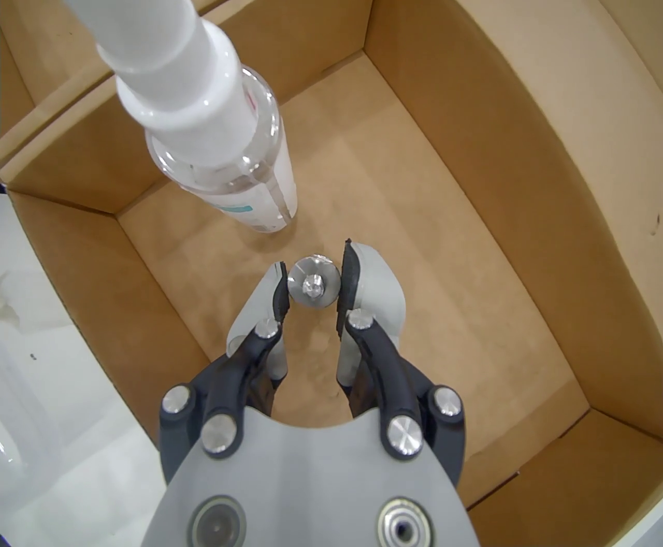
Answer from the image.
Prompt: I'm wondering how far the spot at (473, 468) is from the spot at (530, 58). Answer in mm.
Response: 249mm.

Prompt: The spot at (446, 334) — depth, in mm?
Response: 164mm.

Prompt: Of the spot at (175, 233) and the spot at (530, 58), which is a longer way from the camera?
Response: The spot at (175, 233).

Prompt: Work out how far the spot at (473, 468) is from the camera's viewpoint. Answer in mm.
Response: 163mm.

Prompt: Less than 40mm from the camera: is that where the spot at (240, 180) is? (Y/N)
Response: N.

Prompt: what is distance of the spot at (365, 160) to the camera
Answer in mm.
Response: 163mm.

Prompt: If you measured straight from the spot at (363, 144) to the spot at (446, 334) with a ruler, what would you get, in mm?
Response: 139mm.

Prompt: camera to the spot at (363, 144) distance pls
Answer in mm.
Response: 164mm.

